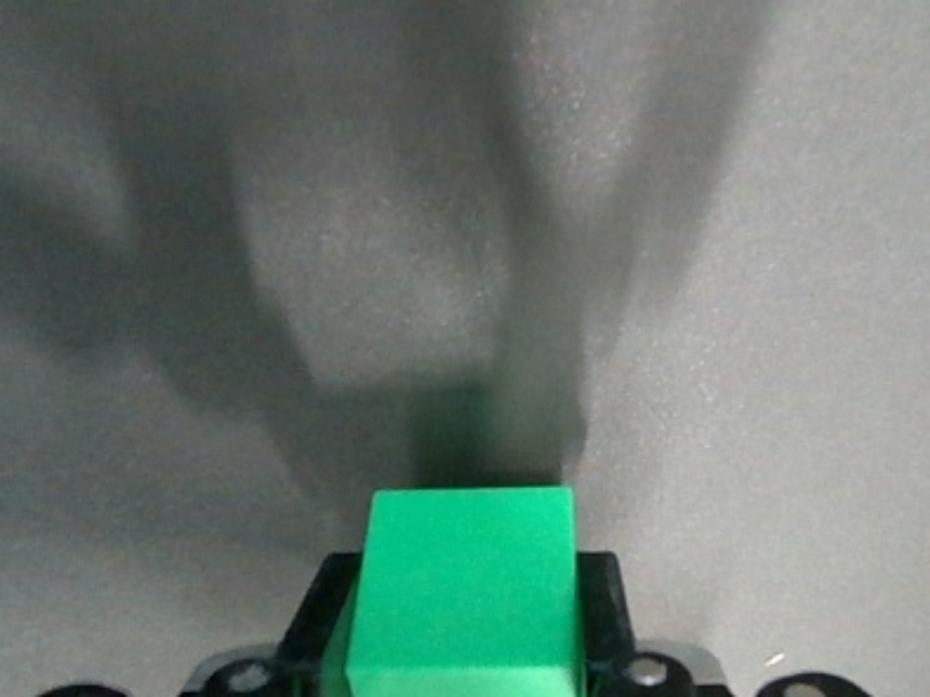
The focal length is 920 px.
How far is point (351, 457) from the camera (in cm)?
16.1
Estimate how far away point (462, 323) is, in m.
0.145
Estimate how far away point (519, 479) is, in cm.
16.7
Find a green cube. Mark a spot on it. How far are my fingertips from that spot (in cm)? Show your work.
Where the fingertips would meet: pixel (472, 644), depth ≈ 16.4 cm
Green cube: pixel (462, 667), depth ≈ 12.8 cm
Ahead = object depth − fingertip depth = 12.8 − 16.4 = -3.6 cm
Right of the fingertips ≈ 0.1 cm
Down from the fingertips ≈ -1.0 cm
Distance = √(ahead² + right² + down²) = √((-3.6)² + 0.1² + (-1.0)²) = 3.7 cm
